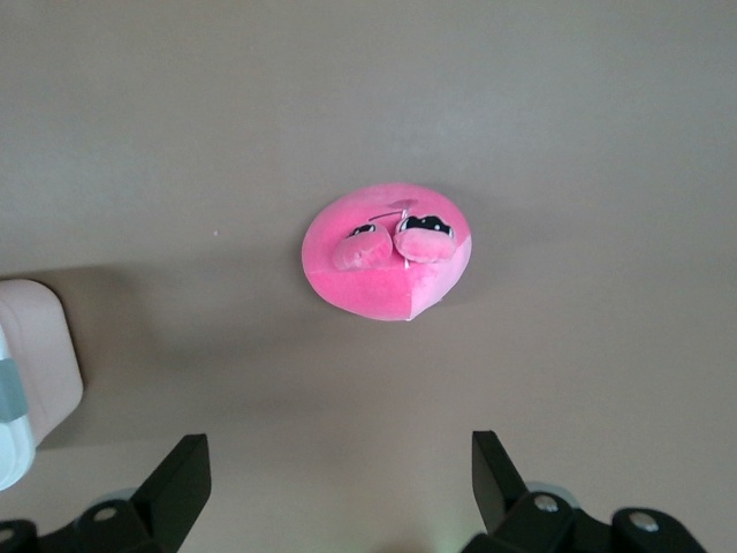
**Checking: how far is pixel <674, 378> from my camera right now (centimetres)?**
Depth: 61.3 cm.

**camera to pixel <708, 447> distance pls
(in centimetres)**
It's 63.6 cm away.

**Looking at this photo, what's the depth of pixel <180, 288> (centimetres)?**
I'd estimate 59.1 cm.

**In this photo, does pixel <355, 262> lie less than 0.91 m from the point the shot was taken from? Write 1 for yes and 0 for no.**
1

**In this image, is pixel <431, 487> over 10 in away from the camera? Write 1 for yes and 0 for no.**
1

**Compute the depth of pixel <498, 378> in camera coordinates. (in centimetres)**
Roughly 61.5 cm.

